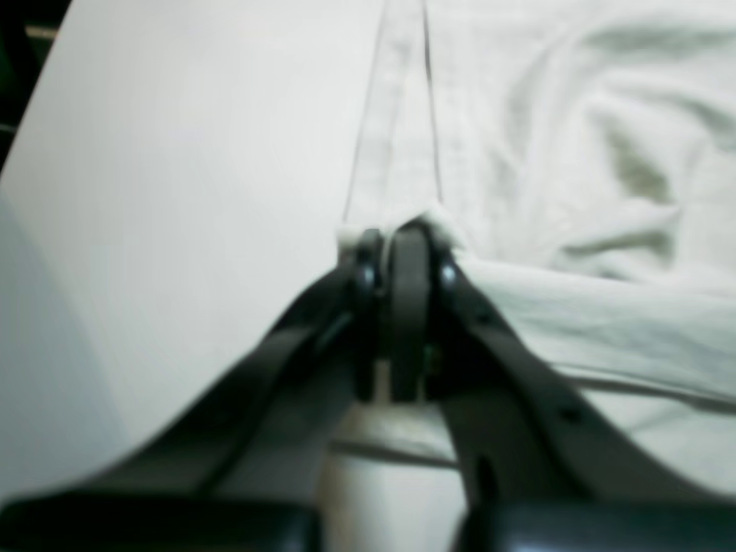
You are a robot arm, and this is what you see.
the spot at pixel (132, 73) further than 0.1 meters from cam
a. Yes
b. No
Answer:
a
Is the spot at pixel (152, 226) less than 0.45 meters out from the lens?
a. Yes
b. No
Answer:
a
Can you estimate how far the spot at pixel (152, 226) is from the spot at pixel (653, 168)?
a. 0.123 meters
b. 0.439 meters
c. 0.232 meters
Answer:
c
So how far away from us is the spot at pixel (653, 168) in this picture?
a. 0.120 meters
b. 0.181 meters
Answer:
b
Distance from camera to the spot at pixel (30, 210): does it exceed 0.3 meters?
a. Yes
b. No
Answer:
b
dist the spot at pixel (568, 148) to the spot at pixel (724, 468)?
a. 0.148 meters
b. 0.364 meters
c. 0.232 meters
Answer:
a
